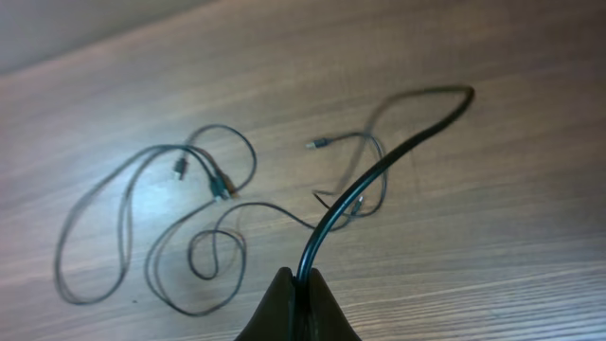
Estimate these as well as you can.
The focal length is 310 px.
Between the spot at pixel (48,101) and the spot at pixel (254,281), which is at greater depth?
the spot at pixel (48,101)
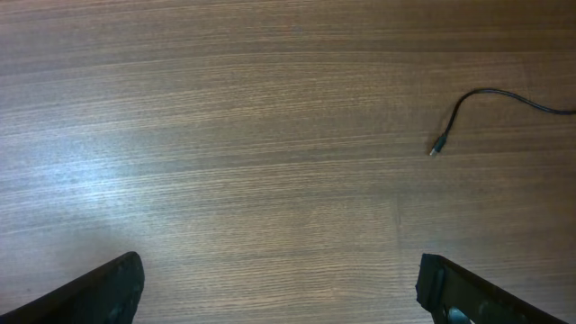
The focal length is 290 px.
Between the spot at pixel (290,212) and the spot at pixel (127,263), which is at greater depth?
the spot at pixel (290,212)
